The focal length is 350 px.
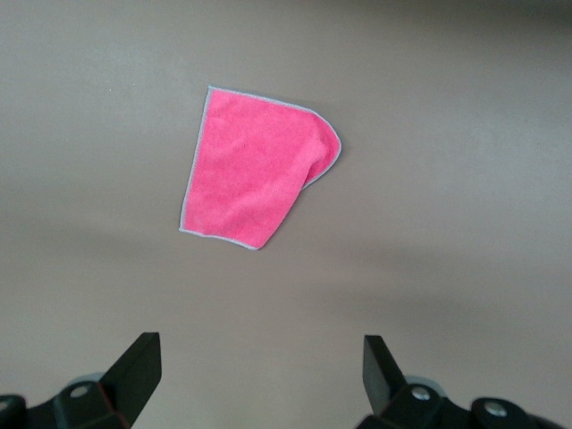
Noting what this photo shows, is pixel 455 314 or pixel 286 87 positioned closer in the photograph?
pixel 286 87

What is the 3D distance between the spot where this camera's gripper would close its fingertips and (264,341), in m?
0.461

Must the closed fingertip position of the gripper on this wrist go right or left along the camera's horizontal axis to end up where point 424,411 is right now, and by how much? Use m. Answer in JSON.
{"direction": "right", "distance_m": 0.049}

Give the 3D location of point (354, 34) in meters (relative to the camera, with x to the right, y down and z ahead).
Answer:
(0.100, -0.276, 0.522)

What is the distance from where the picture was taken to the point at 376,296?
1.895 feet

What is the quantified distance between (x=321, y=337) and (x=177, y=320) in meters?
0.249

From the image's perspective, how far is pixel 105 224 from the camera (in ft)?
1.868

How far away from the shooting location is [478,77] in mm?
524

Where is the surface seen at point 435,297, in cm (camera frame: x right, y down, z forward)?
(24.6, 13.6, 57.5)

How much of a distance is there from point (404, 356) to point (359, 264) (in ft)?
0.598

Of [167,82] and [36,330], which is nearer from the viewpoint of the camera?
[167,82]

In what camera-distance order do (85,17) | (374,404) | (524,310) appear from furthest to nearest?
(524,310) → (85,17) → (374,404)

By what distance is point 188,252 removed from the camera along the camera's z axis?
0.574 meters

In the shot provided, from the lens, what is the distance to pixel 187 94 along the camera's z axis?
1.752ft

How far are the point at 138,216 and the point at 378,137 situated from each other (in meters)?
0.408

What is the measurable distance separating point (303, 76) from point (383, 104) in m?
0.133

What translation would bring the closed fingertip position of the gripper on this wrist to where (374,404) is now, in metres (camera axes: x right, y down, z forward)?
(0.043, 0.011, -0.034)

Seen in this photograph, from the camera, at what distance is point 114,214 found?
0.566 meters

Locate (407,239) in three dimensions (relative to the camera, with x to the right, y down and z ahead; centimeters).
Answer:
(19.5, 3.9, 56.3)

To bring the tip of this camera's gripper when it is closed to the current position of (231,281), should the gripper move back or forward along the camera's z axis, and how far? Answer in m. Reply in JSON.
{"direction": "forward", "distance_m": 0.416}

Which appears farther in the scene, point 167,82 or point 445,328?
point 445,328

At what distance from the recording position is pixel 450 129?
54.0 cm

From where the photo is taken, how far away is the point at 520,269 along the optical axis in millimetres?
565

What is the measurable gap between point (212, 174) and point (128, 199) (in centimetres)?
14.5

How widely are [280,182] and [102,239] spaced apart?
0.312 meters

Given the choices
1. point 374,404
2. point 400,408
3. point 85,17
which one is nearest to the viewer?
point 400,408

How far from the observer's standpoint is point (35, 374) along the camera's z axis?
0.617 m
